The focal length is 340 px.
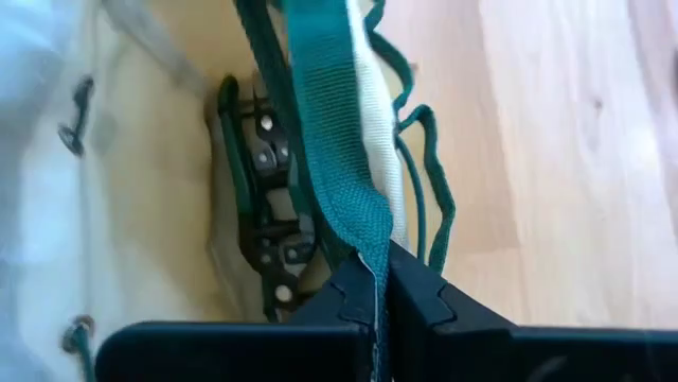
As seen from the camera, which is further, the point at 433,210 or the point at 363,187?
the point at 433,210

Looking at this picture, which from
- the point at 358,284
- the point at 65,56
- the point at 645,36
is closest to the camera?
the point at 358,284

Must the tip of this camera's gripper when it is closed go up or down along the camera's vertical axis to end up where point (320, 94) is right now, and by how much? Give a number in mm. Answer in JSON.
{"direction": "up", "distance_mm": 49}

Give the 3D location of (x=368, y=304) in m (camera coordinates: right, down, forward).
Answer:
(0.005, 0.021, 0.066)

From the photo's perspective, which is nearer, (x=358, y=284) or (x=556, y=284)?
(x=358, y=284)

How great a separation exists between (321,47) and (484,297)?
188 mm

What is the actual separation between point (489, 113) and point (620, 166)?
0.090 metres

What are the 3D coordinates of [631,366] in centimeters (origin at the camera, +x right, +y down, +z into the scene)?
(3.0, 1.8, 3.5)

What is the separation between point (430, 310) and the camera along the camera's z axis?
63mm

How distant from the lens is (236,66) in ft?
0.734

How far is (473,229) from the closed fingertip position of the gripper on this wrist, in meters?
0.137

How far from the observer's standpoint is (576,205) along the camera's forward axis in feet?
0.723

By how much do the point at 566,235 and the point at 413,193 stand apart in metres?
0.101

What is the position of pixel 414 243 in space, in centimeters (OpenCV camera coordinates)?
(4.7, 3.2, 22.4)

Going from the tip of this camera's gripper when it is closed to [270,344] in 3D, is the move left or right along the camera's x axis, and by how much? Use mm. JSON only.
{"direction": "left", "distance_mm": 17}

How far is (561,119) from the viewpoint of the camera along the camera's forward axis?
0.741 feet

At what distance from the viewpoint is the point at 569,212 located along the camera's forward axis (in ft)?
0.723

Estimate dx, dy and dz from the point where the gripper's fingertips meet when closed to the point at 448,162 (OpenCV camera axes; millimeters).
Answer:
(61, -40, 119)

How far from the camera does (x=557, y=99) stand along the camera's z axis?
227 millimetres

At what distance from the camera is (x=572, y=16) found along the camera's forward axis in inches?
9.09

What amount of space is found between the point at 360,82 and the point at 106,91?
190 millimetres

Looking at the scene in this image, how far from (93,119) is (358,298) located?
8.71 inches

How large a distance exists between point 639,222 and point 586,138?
62 mm

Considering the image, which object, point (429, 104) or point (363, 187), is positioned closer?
point (363, 187)

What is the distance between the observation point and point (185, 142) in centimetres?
22.6

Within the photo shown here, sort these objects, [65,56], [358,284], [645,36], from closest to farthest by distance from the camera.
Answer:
[358,284] → [65,56] → [645,36]

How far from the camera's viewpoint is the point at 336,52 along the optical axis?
0.103m
